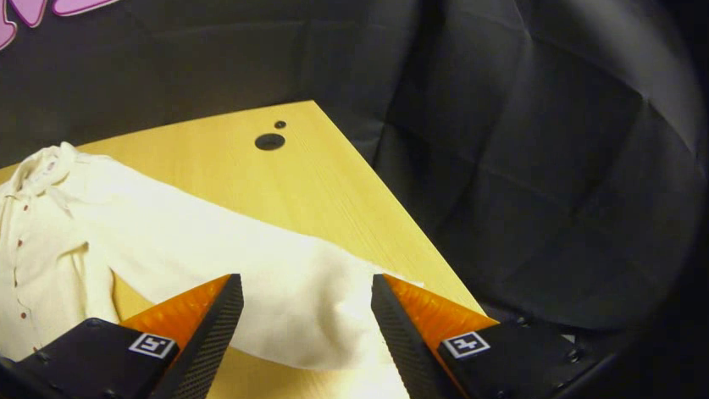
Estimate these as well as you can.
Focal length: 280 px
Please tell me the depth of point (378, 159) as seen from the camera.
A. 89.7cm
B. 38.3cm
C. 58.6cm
A
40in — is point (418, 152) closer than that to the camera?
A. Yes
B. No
A
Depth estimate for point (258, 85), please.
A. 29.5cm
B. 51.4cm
B
